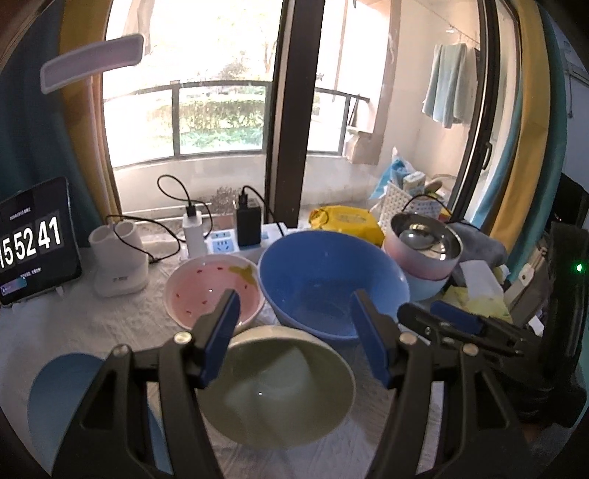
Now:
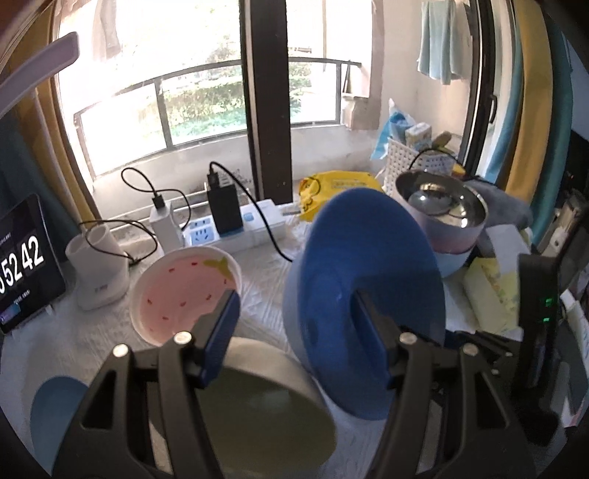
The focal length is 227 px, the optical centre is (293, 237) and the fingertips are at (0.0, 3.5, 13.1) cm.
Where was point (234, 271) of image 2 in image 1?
[257, 278]
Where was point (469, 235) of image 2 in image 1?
[445, 266]
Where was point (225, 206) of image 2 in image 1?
[248, 223]
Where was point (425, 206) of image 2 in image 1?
[412, 242]
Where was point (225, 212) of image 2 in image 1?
[247, 229]
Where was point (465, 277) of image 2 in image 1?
[442, 300]
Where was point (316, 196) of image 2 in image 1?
[324, 226]
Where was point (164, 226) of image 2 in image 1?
[194, 232]
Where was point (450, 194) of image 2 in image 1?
[433, 233]
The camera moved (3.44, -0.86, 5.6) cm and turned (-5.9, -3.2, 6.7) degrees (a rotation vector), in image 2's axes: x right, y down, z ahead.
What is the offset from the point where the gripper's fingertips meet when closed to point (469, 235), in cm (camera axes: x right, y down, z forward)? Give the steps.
Match in image 1: (445, 266)
Lens distortion: too large to triangulate
Depth by eye ≈ 17.0 cm
Right of the camera ≈ 17.1 cm
Down from the camera ≈ -0.2 cm
Offset = (right, down, depth) − fingertips = (17.1, -0.2, 17.0) − (0.0, 3.5, 13.1) = (17.1, -3.7, 3.9) cm
Would the fingertips close on that exact spot? no
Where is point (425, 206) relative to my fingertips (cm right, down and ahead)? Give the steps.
Match in image 1: (412, 242)
Lens distortion: too large to triangulate
Depth by eye ≈ 22.9 cm
Right of the camera ≈ 15.4 cm
Down from the camera ≈ -3.6 cm
Offset = (right, down, depth) − fingertips = (15.4, -3.6, 22.9) − (0.0, 3.5, 13.1) = (15.4, -7.1, 9.8) cm
Would the fingertips close on that exact spot? no
